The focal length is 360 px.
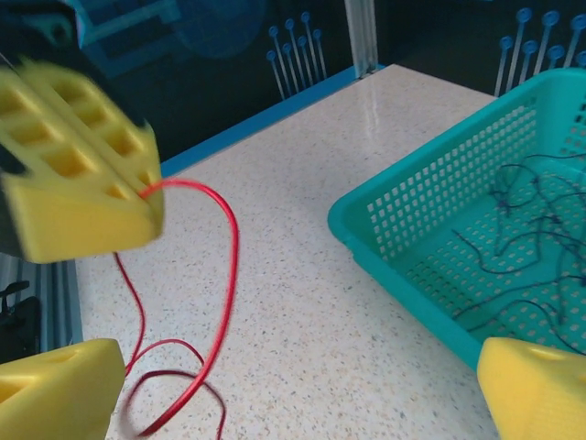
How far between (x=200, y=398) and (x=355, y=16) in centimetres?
74.0

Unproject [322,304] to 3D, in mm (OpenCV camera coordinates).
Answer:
(31, 88, 388)

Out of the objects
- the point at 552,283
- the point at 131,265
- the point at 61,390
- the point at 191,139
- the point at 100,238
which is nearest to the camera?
the point at 61,390

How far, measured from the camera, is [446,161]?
0.376 m

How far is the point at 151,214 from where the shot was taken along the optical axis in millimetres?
111

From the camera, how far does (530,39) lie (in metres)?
0.493

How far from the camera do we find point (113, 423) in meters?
0.351

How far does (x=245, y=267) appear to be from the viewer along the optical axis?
453 mm

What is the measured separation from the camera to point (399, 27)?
0.688 meters

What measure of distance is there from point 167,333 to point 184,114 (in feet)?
1.433

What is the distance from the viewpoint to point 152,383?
1.217 ft

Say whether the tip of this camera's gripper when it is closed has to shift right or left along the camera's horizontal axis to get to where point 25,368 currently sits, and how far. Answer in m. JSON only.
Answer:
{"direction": "left", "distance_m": 0.058}

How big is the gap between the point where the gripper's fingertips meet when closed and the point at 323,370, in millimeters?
268

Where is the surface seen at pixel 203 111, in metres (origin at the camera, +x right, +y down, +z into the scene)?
(-0.177, -0.219, 0.698)

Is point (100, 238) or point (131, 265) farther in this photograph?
point (131, 265)

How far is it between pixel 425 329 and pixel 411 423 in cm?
8.6

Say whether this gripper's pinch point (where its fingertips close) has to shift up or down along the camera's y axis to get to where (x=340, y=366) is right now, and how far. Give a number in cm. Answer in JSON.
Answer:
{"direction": "down", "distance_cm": 10.0}

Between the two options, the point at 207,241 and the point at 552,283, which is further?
the point at 207,241

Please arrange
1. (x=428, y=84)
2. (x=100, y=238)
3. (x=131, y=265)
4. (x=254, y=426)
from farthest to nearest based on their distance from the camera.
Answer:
(x=428, y=84), (x=131, y=265), (x=254, y=426), (x=100, y=238)

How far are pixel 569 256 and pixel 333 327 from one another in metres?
0.247

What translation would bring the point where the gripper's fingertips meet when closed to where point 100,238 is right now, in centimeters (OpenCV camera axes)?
(-6.2, -3.0, 1.7)

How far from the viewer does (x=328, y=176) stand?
54.1 cm

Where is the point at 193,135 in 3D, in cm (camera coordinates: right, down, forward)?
(-20.1, -17.6, 71.3)

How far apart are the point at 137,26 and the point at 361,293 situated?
1.787 ft

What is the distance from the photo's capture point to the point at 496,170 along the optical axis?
420mm

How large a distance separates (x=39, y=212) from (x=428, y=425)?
1.009 feet

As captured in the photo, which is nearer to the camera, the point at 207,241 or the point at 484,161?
the point at 484,161
